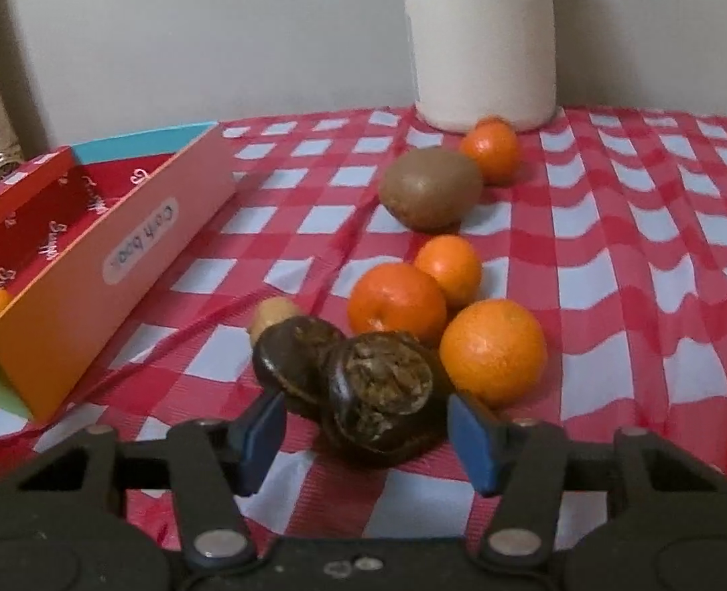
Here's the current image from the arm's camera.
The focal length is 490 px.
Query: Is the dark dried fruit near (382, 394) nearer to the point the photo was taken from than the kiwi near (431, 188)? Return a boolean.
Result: true
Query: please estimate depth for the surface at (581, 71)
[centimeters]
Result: Around 45 centimeters.
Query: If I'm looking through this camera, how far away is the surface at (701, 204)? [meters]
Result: 0.27 meters or so.
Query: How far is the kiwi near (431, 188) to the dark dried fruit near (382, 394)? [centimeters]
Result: It comes to 15 centimeters.
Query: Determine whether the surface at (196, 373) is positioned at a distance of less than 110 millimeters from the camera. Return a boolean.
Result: false
